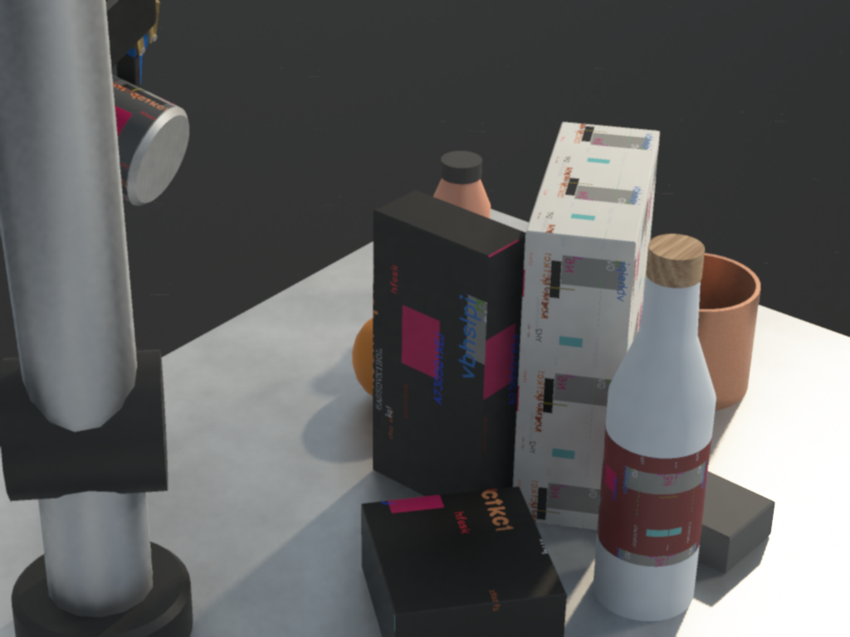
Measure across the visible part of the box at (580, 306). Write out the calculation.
Physical size ~ 25.7 cm
Edge pixels: (559, 525), (598, 125)
Size in the image = sqrt((598 - 559)**2 + (525 - 125)**2) = 402 px
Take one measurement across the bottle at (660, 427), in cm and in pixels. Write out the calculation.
Physical size ~ 5.8 cm
Edge pixels: (606, 421), (711, 433)
Size in the image = sqrt((711 - 606)**2 + (433 - 421)**2) = 106 px
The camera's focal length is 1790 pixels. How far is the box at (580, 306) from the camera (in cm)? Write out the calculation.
Distance = focal length * physical size / size in the image = 1790 * 25.7 / 402 = 114.4 cm
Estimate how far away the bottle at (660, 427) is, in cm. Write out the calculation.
Distance = focal length * physical size / size in the image = 1790 * 5.8 / 106 = 97.9 cm
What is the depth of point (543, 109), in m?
3.30
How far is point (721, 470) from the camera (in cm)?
118.1
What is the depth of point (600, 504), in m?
1.04
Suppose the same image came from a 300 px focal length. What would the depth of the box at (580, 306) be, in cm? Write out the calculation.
Distance = focal length * physical size / size in the image = 300 * 25.7 / 402 = 19.2 cm
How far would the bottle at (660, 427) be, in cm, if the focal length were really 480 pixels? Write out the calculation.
Distance = focal length * physical size / size in the image = 480 * 5.8 / 106 = 26.3 cm
